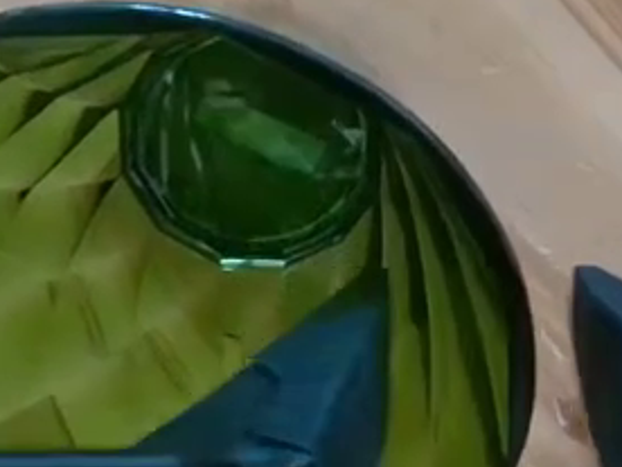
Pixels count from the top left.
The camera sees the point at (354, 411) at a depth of 74 mm.
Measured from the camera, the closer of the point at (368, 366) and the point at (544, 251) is the point at (368, 366).
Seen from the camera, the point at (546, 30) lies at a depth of 181 mm.
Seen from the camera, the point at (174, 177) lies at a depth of 175 mm.
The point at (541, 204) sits 200 mm from the camera.
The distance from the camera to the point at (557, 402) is 227 mm.
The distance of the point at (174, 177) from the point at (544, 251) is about 105 mm.
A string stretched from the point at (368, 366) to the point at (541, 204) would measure 136 mm.
